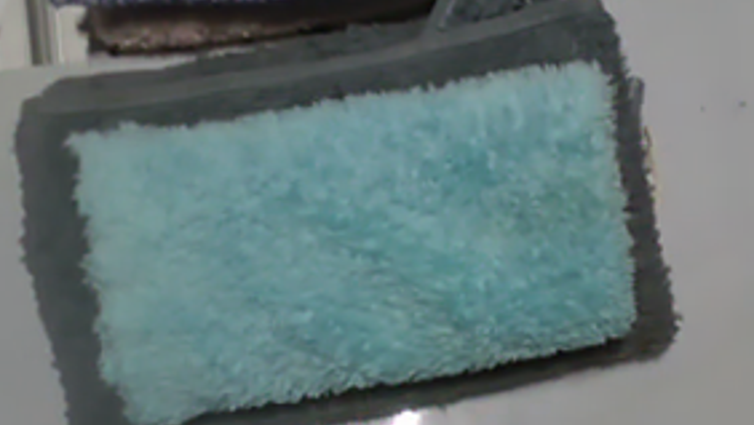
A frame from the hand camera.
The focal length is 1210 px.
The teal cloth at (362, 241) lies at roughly 32.7 cm from the camera.
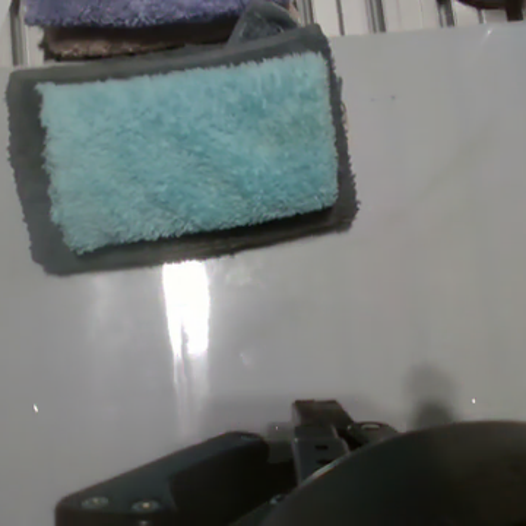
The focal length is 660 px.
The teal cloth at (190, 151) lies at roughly 33.5 cm from the camera.
